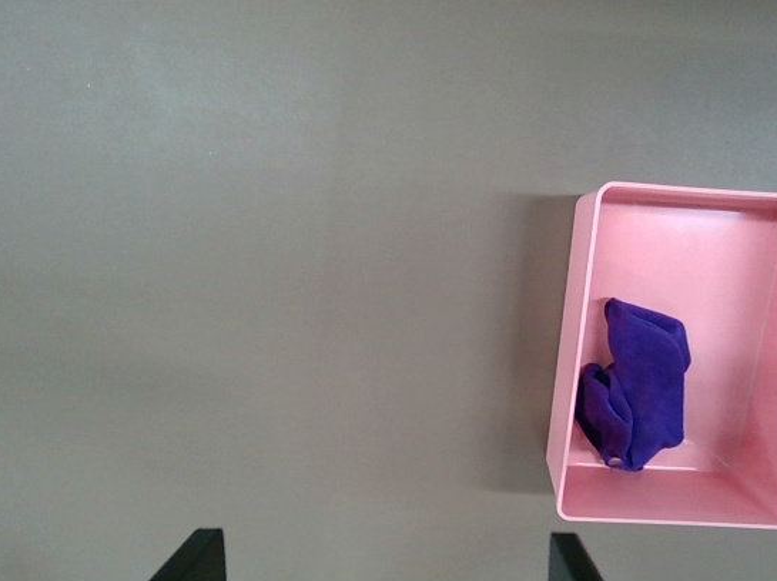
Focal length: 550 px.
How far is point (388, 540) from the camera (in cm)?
66.0
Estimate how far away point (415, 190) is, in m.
0.558
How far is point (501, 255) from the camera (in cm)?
57.6
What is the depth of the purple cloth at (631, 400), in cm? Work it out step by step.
True size ≈ 16.8 cm
Edges: (626, 468), (639, 307)
Size in the image = sqrt((639 - 626)^2 + (468 - 307)^2) = 162 px
Distance from the camera = focal length * true size / size in the image = 550 * 16.8 / 162 = 57.0 cm
